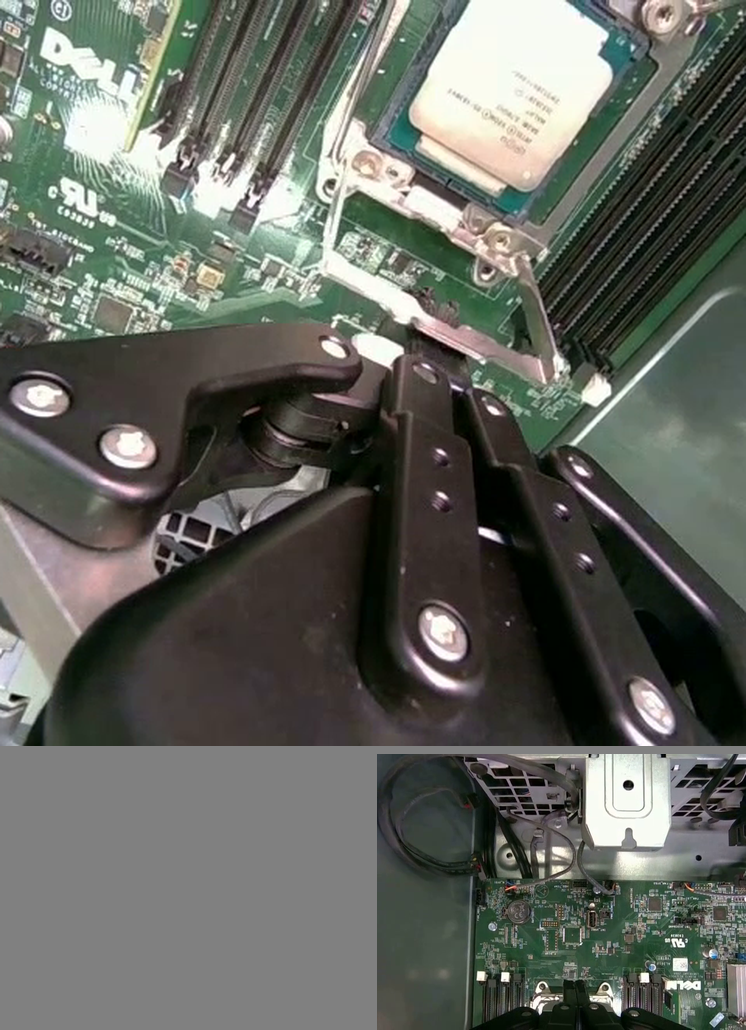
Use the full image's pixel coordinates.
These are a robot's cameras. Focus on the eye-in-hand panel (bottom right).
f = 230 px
Query: What does the coin battery at (518, 911) measure across? Reply in plain English.
Result: A grasp on the coin battery at (518, 911) requires a jaw opening of about 2.2 cm.
